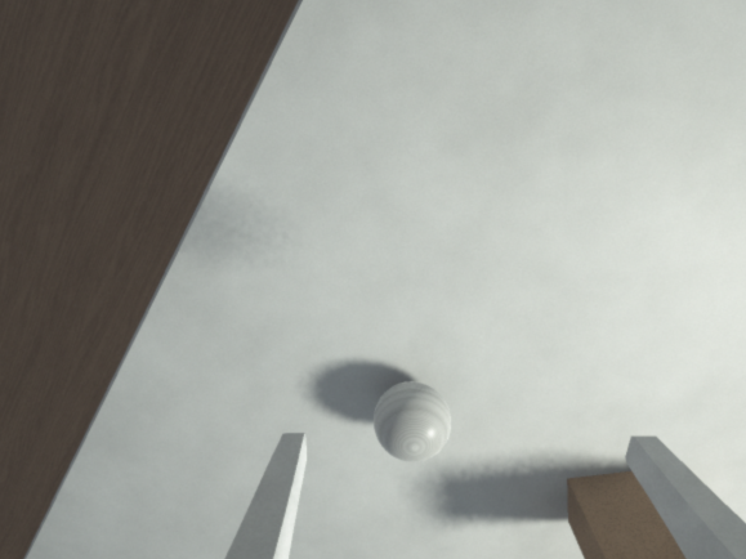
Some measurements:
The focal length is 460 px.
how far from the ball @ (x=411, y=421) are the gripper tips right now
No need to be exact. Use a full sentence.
The ball @ (x=411, y=421) lies roughly 93 mm from the fingertips.
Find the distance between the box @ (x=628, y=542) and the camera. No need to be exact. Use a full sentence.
From the viewpoint of this photo, the box @ (x=628, y=542) is 248 mm away.
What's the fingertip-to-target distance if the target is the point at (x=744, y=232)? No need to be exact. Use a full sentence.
The separation between the fingertips and the point at (x=744, y=232) measures 196 mm.
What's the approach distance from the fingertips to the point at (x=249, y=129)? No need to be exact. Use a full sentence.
The gripper's remaining advance to be level with the point at (x=249, y=129) is 117 mm.
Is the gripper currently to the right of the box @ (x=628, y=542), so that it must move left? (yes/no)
No
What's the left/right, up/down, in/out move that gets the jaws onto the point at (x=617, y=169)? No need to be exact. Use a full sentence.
In the tool frame, the point at (x=617, y=169) is offset from the fingertips by 87 mm right, 67 mm up and 115 mm forward.
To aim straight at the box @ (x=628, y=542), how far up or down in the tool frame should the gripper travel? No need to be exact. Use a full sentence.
In the gripper's frame, the box @ (x=628, y=542) sits relative to its pointing line, up or down, at 122 mm down.
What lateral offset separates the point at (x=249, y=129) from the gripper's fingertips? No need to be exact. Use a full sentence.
The left/right displacement of the point at (x=249, y=129) relative to the tool tip is 89 mm left.
